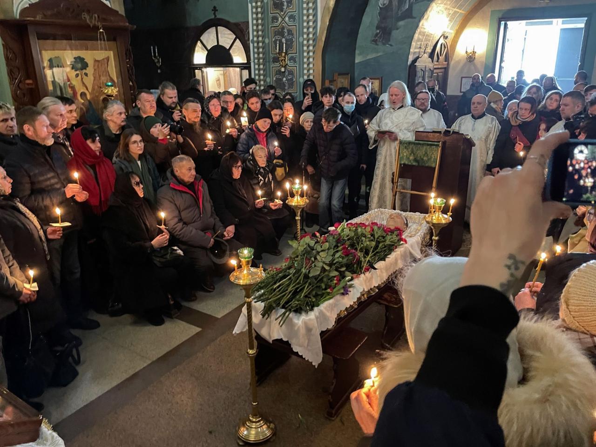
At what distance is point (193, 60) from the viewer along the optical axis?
1263 cm

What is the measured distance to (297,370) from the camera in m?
3.49

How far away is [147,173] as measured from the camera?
15.0 feet

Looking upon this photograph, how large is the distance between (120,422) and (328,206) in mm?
4110

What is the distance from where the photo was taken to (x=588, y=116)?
518 cm

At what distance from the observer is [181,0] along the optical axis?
1222 cm

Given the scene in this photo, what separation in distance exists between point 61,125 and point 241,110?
326 cm

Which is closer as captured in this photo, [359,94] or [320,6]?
[359,94]

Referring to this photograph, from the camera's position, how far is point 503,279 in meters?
0.69

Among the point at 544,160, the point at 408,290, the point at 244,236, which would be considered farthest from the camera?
the point at 244,236

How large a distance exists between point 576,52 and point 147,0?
12.5 meters

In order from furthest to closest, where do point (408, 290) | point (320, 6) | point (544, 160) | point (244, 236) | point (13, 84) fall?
point (320, 6), point (13, 84), point (244, 236), point (408, 290), point (544, 160)

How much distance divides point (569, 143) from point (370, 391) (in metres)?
1.13

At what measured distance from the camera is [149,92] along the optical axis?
521 cm

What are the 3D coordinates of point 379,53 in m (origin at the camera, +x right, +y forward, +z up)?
(1.96, 10.66, 4.07)

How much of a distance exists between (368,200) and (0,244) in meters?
5.33

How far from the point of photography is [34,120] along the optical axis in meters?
3.62

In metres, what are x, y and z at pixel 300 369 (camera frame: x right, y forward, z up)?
(0.02, 3.49, -1.15)

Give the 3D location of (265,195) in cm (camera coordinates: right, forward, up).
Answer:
(-42, 570, 36)

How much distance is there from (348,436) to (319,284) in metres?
1.00

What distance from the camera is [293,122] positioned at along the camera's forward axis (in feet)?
22.7

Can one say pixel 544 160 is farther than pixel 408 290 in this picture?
No

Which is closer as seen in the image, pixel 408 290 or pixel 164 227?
pixel 408 290
